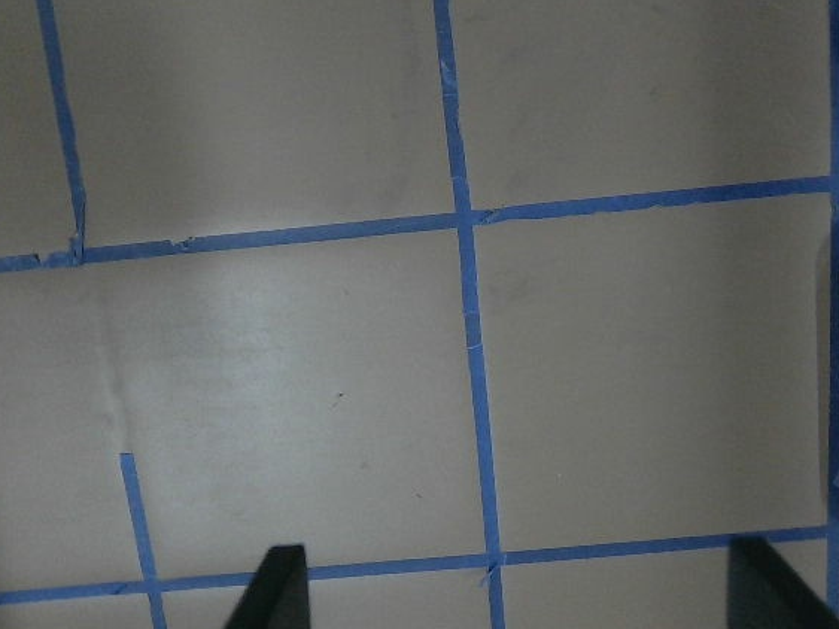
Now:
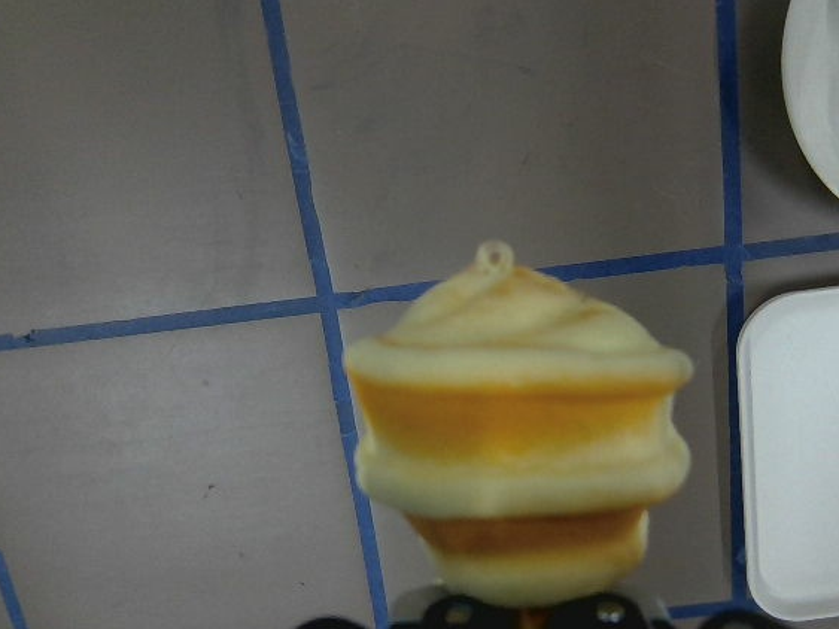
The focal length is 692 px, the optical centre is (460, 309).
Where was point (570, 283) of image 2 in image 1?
[687, 207]
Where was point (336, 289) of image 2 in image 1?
[473, 206]
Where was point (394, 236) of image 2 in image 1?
[529, 157]
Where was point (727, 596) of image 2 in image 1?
[823, 521]
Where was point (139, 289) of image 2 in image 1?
[293, 201]
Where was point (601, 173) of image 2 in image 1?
[721, 104]
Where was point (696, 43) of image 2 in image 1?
out of view
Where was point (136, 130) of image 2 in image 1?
[306, 53]
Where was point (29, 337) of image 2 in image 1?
[186, 243]
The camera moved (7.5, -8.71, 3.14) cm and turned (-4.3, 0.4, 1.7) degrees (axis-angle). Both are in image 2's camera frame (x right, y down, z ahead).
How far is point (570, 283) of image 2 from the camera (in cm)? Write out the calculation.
Same point in image 1: (687, 207)
Lens distortion: small
With the camera's turn undone = (687, 207) rotated by (4.3, -0.4, -1.7) degrees = (681, 147)
Parallax in y = 147 - 283 = -136 px
Pixels from centre = 147 - 309 = -162 px
Depth = (focal length × move down - pixels from centre × move ahead) / parallax = (692 × (-8.71) - (-162) × 3.14) / (-136) = (-6027.32 - (-508.68)) / (-136) = -5518.64 / (-136) = 40.6 cm
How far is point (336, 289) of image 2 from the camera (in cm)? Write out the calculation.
Same point in image 1: (473, 206)
Lens distortion: small
With the camera's turn undone = (473, 206) rotated by (4.3, -0.4, -1.7) degrees = (464, 152)
Parallax in y = 152 - 289 = -137 px
Pixels from centre = 152 - 309 = -157 px
Depth = (focal length × move down - pixels from centre × move ahead) / parallax = (692 × (-8.71) - (-157) × 3.14) / (-137) = (-6027.32 - (-492.98)) / (-137) = -5534.34 / (-137) = 40.4 cm
